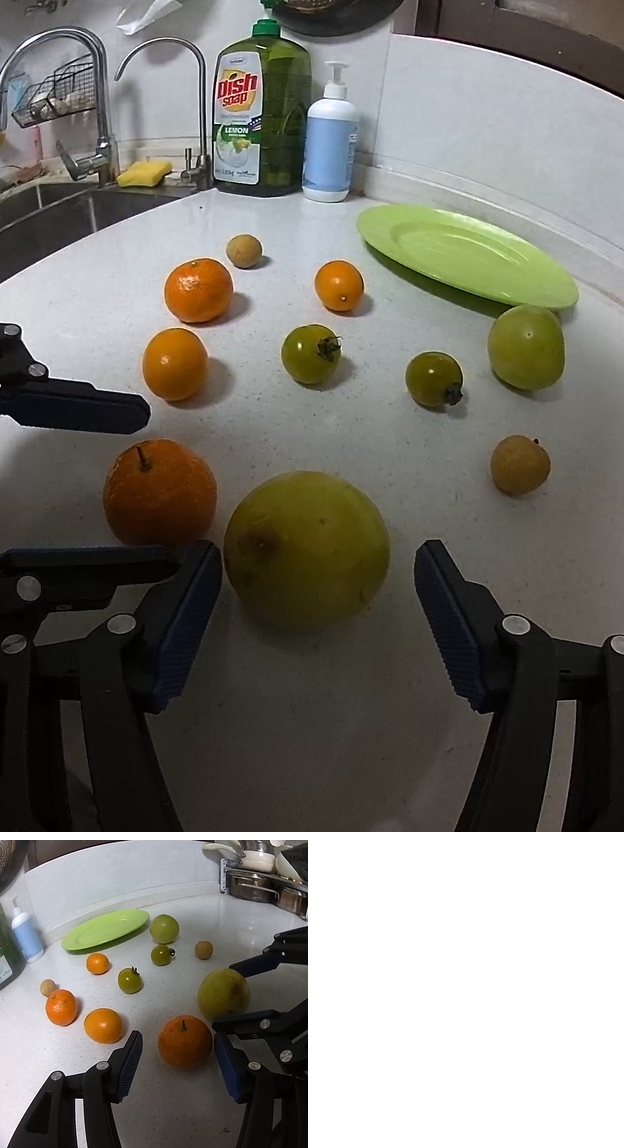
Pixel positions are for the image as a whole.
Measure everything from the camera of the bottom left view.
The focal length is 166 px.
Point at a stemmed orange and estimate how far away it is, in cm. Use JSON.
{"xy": [185, 1041], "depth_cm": 10.3}
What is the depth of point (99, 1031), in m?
0.125
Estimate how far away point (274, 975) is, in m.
0.200
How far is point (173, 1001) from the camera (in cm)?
17.8
